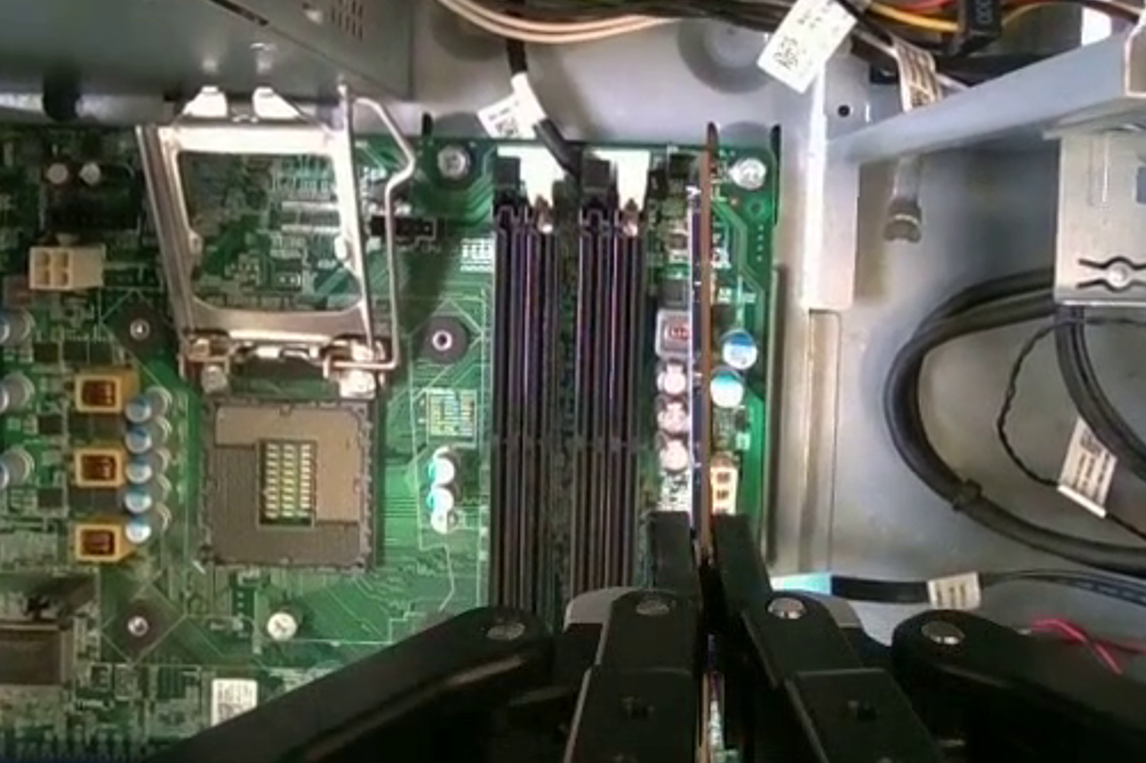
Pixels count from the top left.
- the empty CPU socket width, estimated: 4.0 cm
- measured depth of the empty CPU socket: 22.5 cm
